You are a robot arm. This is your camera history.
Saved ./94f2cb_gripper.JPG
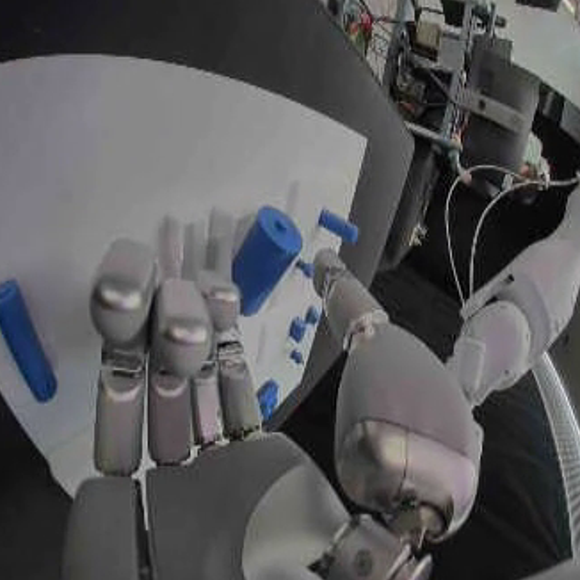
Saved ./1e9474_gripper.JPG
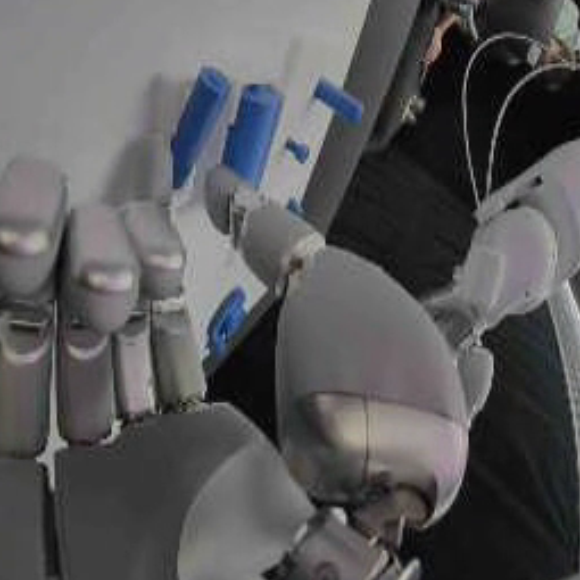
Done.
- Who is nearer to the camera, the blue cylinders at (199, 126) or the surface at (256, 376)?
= blue cylinders at (199, 126)
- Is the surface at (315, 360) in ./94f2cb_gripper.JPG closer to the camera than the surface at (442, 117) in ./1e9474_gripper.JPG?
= yes
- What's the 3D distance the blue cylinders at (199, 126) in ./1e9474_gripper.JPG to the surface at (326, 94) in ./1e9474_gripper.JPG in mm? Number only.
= 146
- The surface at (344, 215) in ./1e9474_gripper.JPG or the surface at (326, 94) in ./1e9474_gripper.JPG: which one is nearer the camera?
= surface at (326, 94) in ./1e9474_gripper.JPG
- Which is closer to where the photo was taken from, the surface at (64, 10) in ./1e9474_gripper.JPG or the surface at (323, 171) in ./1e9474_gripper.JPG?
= surface at (64, 10) in ./1e9474_gripper.JPG
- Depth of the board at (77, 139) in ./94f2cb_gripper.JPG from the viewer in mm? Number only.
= 65
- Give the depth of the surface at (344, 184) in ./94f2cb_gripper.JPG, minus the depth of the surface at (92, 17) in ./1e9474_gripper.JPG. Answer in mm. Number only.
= 215
